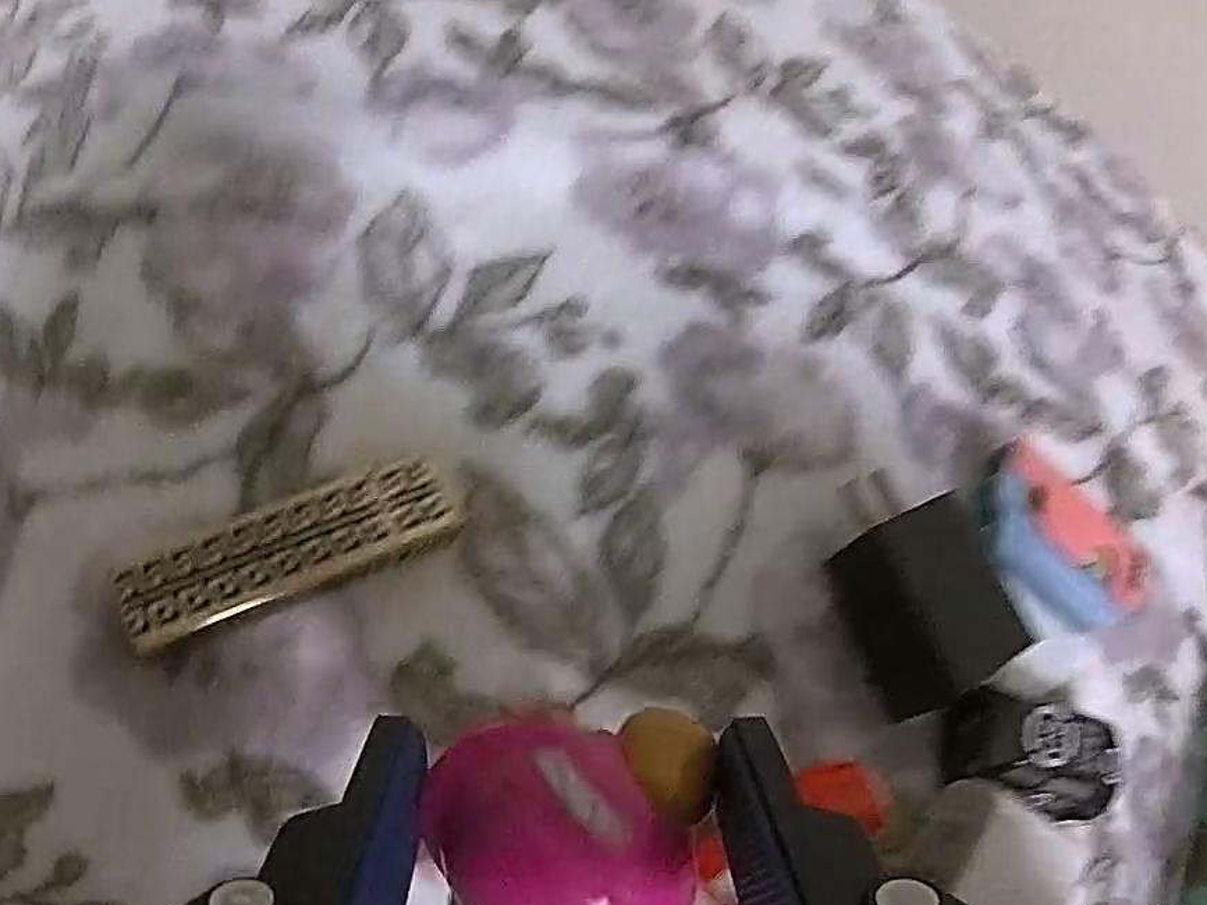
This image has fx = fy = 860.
Question: Is the gold harmonica seen at <376, 517>'s width bigger than 4 cm?
Answer: no

Question: which one is more distant the floral cloth seen at <199, 114> or the gold harmonica seen at <376, 517>
Answer: the floral cloth

